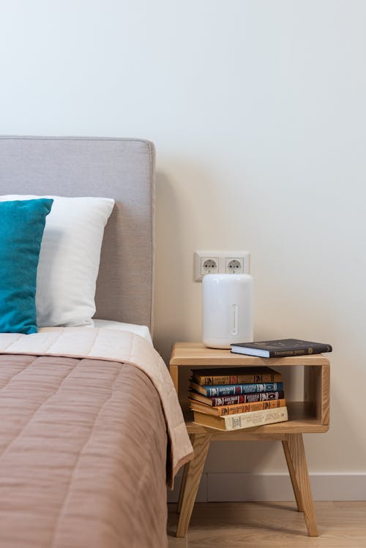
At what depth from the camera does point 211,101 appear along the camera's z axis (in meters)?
1.81

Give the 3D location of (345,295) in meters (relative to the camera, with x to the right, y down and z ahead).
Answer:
(0.51, 0.07, 1.83)

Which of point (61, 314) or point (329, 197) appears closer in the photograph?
point (61, 314)

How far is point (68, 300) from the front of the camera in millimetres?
1484

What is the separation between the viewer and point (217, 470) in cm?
183

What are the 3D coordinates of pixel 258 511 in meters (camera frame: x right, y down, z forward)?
(0.22, 0.71, 1.73)

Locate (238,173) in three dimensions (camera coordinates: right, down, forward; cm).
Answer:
(18, -32, 183)

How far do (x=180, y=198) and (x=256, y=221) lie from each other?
0.82 feet

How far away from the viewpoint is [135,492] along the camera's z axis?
61 centimetres

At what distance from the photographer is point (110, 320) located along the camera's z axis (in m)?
1.69

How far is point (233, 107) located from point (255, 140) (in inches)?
4.7

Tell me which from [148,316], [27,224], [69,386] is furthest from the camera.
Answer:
[148,316]

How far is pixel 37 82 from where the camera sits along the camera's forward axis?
5.95 feet

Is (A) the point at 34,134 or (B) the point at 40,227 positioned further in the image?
(A) the point at 34,134

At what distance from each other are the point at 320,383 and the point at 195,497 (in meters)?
0.51

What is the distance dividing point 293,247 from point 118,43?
84 centimetres

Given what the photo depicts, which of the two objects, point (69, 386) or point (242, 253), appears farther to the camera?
point (242, 253)

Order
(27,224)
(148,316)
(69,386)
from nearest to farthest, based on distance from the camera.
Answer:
(69,386) < (27,224) < (148,316)

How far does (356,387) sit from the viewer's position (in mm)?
1841

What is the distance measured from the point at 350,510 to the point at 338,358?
450 mm

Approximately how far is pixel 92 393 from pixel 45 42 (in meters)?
1.35

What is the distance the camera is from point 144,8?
180 centimetres

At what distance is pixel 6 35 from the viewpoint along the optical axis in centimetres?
181
